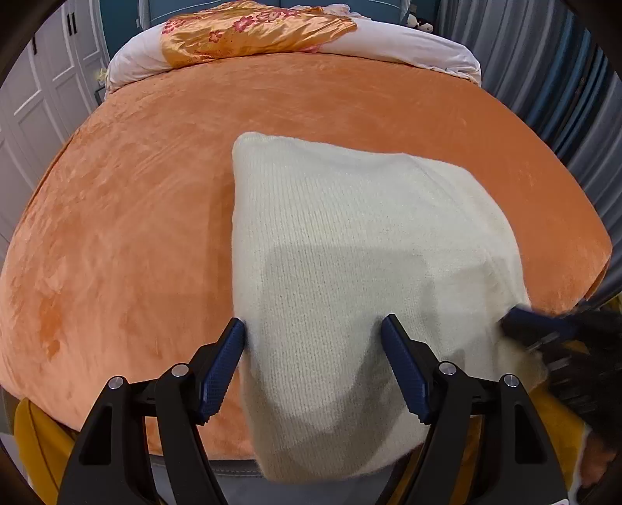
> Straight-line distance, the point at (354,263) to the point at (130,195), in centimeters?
About 29.7cm
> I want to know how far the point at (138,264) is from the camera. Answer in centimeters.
About 19.2cm
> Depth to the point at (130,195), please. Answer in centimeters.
About 23.9cm
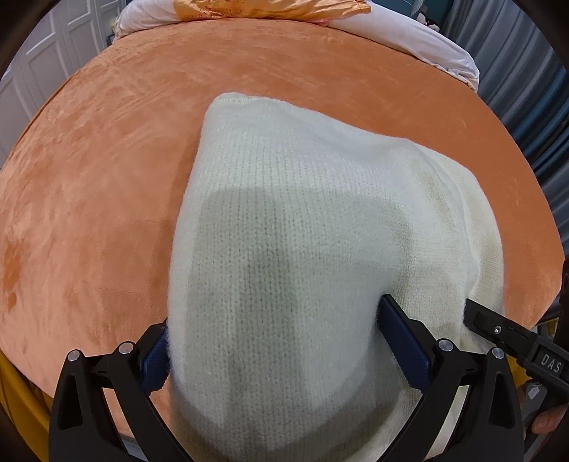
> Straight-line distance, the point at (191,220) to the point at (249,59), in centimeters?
About 33.6cm
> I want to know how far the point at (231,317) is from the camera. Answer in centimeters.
About 8.4cm
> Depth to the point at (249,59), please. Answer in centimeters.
About 27.1cm
